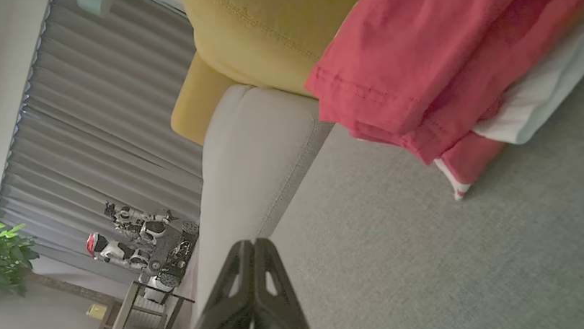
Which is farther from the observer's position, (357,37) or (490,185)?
(357,37)

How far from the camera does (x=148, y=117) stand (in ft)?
11.850

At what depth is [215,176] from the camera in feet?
4.099

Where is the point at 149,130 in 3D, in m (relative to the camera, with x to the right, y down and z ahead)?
(-1.469, -0.359, 3.637)

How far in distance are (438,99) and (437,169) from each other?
5.4 cm

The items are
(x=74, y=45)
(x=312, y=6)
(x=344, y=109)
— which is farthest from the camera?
(x=74, y=45)

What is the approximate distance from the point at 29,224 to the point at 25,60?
1.685 metres

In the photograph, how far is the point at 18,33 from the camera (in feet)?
10.120

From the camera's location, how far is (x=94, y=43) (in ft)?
11.064

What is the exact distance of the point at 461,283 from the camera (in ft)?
0.581

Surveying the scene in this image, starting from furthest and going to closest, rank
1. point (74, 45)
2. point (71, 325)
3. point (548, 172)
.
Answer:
1. point (74, 45)
2. point (71, 325)
3. point (548, 172)

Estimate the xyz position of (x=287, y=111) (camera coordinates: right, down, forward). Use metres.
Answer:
(-0.012, -0.113, 0.806)

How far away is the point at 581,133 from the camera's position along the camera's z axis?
16.7 cm

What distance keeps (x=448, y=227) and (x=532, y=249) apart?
4.5cm

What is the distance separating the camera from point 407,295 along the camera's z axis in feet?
0.655

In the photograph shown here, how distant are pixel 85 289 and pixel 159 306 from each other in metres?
0.745

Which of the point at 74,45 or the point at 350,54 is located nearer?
the point at 350,54

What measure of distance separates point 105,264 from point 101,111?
169.8 cm

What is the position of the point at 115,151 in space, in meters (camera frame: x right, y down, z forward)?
(-1.834, -0.151, 3.596)

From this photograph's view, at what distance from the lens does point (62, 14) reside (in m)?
3.265

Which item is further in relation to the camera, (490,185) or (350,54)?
(350,54)

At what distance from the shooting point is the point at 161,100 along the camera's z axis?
3612 millimetres

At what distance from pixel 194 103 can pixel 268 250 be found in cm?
293.0
